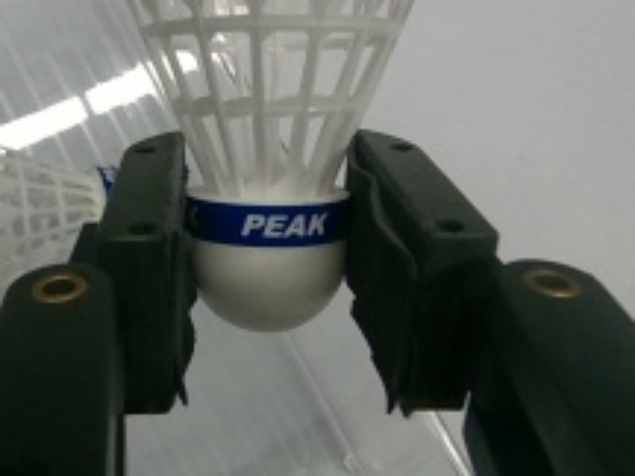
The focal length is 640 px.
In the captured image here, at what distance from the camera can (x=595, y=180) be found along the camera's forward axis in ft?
0.881

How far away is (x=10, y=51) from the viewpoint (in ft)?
0.686

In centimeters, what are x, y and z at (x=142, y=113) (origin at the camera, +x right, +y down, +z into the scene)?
(-6.2, -4.4, 21.9)

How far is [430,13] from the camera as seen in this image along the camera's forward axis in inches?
10.37

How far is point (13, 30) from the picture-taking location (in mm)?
211

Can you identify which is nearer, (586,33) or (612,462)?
(612,462)

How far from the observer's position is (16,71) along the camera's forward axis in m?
0.208

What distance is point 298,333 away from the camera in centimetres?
22.1

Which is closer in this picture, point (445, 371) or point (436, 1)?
point (445, 371)

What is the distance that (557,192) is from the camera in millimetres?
262

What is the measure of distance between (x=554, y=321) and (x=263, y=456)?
15.6 centimetres

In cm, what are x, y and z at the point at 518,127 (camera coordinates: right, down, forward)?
(7.8, -4.4, 26.4)

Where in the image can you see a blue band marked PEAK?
(271, 224)

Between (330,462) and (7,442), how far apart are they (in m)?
0.176

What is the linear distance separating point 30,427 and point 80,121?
0.178 meters

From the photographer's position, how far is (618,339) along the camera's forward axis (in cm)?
7.1

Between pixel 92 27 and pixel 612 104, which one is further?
pixel 612 104

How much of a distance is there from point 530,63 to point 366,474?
0.570 feet
